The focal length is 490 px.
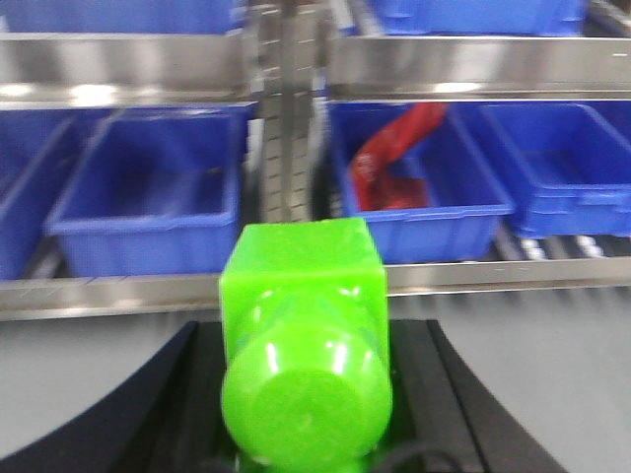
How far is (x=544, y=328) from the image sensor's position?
149.1 centimetres

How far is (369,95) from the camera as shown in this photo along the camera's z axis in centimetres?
73.5

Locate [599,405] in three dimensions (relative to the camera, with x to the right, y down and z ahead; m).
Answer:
(0.853, 0.552, 1.410)

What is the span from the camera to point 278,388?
0.272ft

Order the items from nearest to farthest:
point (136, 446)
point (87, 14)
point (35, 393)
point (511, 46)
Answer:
point (136, 446) → point (511, 46) → point (87, 14) → point (35, 393)

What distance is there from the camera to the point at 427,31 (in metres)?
0.941

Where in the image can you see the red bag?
(393, 158)

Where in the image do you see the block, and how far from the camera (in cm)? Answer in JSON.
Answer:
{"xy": [300, 296], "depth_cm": 9.5}

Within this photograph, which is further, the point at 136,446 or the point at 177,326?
the point at 177,326

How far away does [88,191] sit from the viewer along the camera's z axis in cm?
109.2

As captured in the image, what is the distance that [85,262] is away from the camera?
101.3cm

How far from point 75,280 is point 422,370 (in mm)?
927

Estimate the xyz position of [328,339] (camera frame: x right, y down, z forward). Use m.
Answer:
(0.004, 0.022, 0.086)

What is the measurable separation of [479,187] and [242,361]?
972 mm

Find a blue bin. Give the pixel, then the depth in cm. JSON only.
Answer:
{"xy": [433, 233], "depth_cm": 99.3}

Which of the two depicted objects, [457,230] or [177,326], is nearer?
[457,230]

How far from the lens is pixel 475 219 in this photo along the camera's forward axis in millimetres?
997

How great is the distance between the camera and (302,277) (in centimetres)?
9.6

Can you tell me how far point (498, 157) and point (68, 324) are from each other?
1148mm

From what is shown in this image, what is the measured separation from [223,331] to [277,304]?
2.0cm
